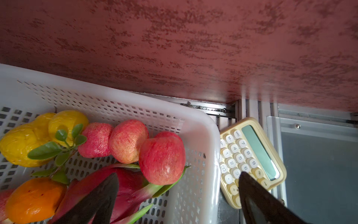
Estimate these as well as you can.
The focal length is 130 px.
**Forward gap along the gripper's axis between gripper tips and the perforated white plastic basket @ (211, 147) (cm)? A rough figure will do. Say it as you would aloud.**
Six centimetres.

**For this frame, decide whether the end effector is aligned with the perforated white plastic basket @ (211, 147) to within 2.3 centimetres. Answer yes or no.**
No.

